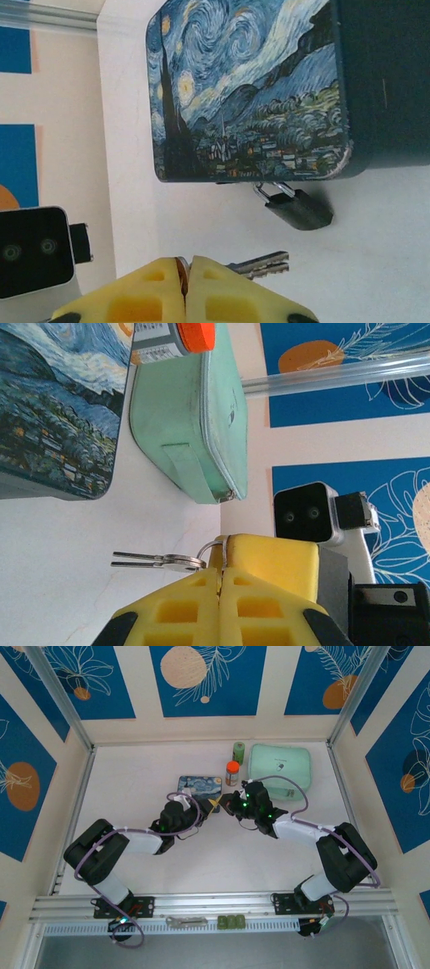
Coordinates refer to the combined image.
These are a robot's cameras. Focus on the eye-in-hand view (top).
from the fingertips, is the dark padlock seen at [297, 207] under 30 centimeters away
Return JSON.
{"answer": true}

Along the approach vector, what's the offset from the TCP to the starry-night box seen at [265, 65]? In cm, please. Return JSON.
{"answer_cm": 8.3}

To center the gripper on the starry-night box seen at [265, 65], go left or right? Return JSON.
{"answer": "right"}

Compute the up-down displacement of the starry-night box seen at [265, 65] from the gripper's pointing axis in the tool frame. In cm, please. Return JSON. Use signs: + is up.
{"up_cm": 4.3}

